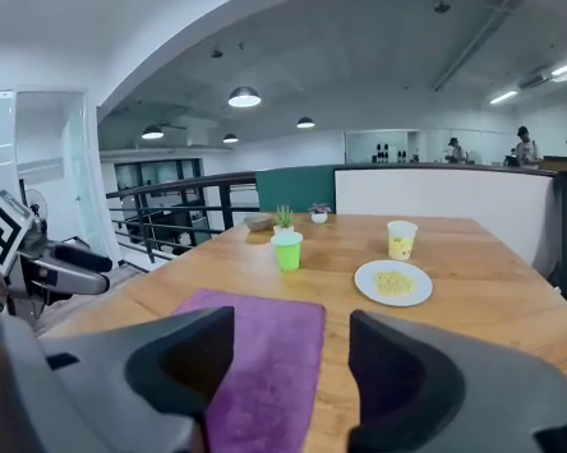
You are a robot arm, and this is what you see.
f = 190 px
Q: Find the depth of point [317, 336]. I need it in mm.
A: 264 millimeters
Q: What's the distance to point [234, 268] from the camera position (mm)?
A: 484 millimeters
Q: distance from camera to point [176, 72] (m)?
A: 2.808 meters
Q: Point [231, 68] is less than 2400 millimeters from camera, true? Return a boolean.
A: false
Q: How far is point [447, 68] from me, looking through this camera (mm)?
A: 2452 millimeters
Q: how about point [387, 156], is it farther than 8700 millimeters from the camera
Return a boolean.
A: false
